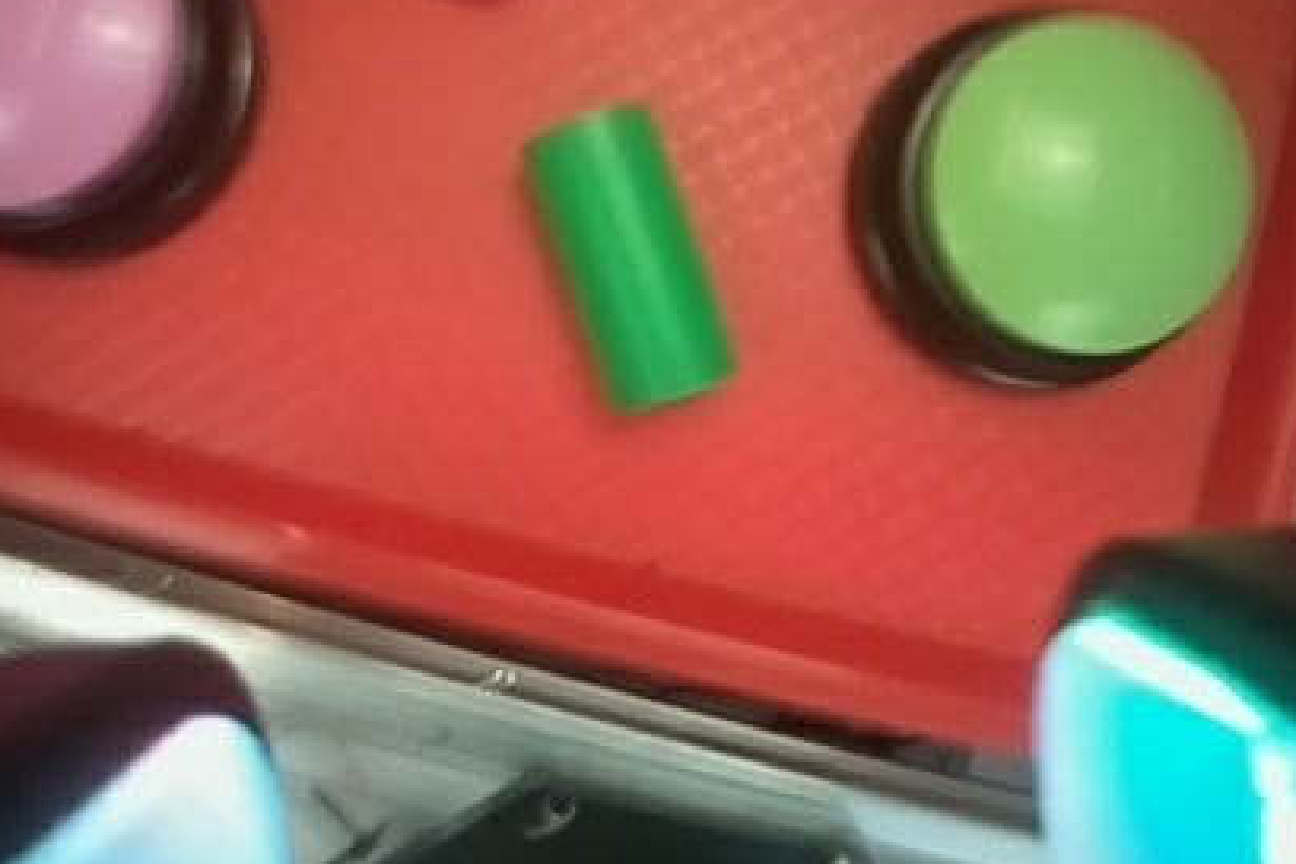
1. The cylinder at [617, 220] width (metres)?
0.028 m
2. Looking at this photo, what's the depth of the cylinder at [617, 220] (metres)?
0.210 m
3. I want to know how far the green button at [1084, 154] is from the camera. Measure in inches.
8.3 in
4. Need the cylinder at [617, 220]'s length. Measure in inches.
2.3 in
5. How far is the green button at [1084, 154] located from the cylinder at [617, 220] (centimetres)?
9.5 cm
